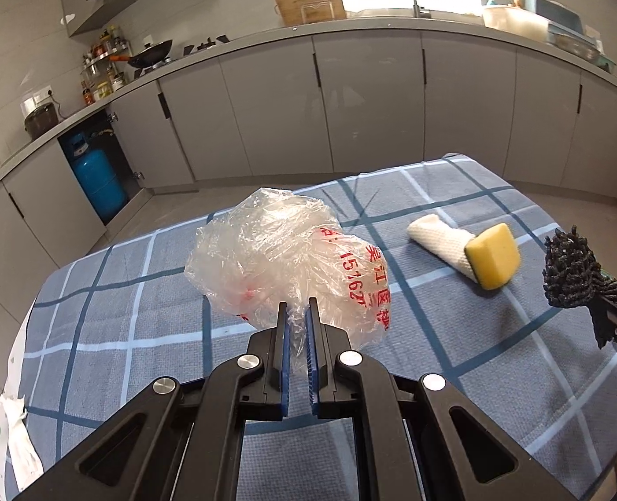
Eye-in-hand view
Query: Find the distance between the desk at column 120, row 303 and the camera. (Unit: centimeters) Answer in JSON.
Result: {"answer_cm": 30.3}
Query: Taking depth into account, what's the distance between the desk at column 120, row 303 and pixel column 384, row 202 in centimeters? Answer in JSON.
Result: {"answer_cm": 39.2}
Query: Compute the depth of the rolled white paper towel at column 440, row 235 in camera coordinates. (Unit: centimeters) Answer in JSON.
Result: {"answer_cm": 28.2}
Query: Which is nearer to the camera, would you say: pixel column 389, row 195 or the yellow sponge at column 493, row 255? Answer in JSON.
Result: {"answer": "yellow sponge at column 493, row 255"}
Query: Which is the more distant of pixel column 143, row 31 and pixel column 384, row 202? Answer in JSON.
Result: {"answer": "pixel column 143, row 31"}
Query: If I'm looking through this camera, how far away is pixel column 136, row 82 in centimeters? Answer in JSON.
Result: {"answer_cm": 103.8}
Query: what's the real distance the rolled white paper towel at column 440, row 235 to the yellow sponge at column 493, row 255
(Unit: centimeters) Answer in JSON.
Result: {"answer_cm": 7.5}
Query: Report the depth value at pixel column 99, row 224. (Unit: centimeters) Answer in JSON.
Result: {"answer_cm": 124.4}
